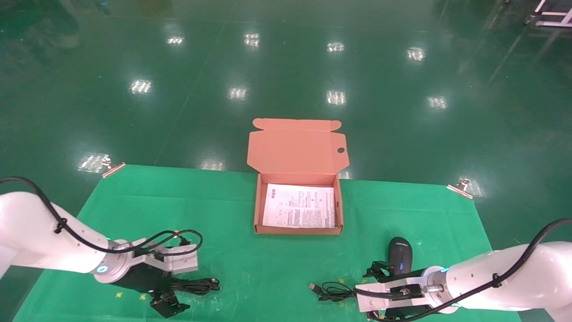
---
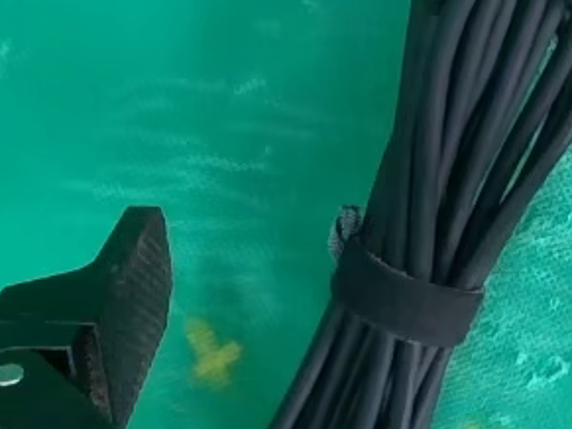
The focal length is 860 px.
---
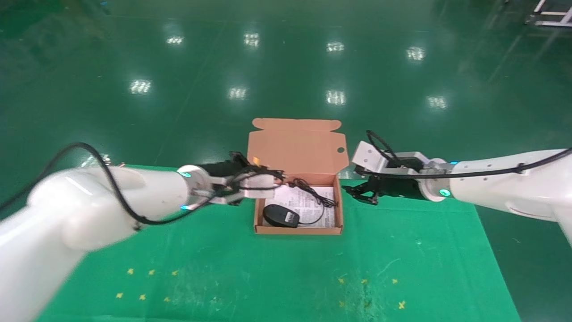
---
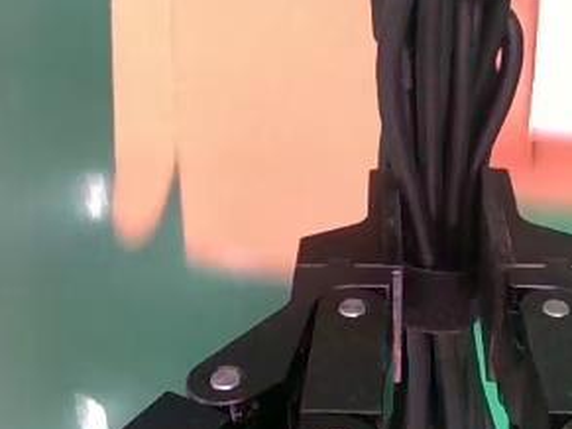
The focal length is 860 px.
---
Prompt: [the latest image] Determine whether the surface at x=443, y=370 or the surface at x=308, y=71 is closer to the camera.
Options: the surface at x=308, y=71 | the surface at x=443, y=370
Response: the surface at x=443, y=370

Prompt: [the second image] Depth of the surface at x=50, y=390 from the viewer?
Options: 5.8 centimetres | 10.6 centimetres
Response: 10.6 centimetres

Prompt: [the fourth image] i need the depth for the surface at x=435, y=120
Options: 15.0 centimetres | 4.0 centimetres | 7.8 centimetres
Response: 15.0 centimetres

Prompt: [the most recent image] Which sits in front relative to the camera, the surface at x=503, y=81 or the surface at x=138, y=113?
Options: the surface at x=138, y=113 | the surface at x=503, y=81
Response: the surface at x=503, y=81

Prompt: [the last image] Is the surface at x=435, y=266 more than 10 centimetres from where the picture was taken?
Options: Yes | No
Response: Yes

